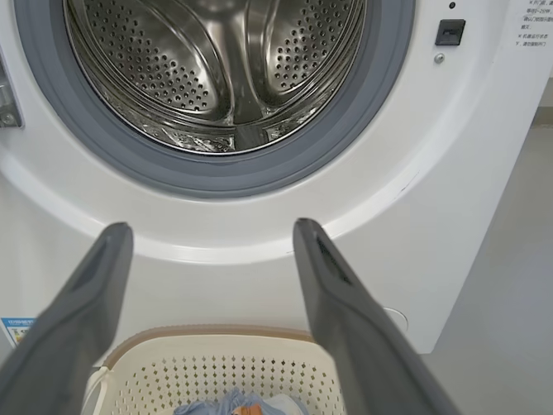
How far apart are the spot at x=7, y=29 and the spot at x=183, y=240 in real space, point to point? -> It comes to 26.7 cm.
Check which of the spot at x=183, y=240 and the spot at x=264, y=75 is farther from the camera. -> the spot at x=264, y=75
From this vantage point, how far off is the spot at x=365, y=352? -> Somewhere near 7.8 cm.
Taking depth into account, what's the distance between the spot at x=240, y=237 and the spot at x=526, y=78? -> They're about 30.7 cm apart.
